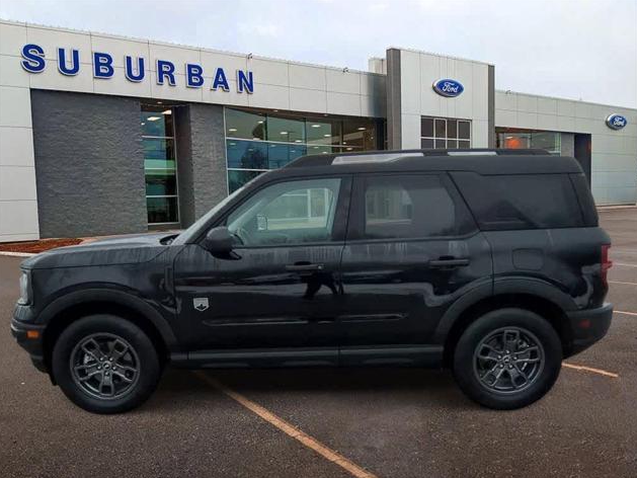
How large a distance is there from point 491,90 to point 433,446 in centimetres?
2945

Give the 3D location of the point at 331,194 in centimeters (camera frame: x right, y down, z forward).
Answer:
(10, -34, 415)

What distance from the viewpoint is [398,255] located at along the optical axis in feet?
13.1

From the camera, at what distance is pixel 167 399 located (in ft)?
14.5

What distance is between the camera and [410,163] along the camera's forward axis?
13.7ft

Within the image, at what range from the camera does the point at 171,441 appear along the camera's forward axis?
12.0 feet

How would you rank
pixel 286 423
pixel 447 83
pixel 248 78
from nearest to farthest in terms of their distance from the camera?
1. pixel 286 423
2. pixel 248 78
3. pixel 447 83

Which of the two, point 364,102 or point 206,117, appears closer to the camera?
point 206,117

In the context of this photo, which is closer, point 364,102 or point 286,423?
point 286,423

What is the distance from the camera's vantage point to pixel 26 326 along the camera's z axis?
13.2ft

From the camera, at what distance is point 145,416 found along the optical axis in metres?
4.09

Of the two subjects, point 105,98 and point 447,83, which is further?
point 447,83

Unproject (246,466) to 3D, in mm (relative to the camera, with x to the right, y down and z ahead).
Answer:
(-438, 1384, 3287)

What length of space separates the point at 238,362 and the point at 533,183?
2.61 metres

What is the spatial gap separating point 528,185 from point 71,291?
138 inches

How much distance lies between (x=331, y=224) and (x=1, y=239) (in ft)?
60.6

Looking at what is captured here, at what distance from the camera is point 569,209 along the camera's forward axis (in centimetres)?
409

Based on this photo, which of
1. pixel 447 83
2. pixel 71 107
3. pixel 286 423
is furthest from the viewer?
pixel 447 83

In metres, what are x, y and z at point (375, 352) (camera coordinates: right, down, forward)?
(0.42, 0.85, 4.03)

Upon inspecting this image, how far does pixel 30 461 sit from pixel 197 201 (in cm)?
1982

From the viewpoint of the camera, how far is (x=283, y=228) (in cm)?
414

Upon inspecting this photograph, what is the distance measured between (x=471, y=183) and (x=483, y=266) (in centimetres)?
65

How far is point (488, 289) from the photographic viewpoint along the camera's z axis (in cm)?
395
